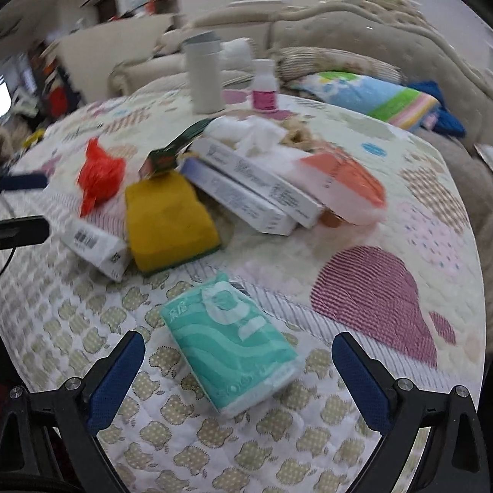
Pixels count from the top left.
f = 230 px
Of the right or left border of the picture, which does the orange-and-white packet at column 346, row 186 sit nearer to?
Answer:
right
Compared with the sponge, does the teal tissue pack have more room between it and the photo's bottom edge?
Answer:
no
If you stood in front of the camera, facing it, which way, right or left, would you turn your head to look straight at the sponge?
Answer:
right
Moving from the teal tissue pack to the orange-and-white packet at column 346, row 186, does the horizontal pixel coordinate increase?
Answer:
yes
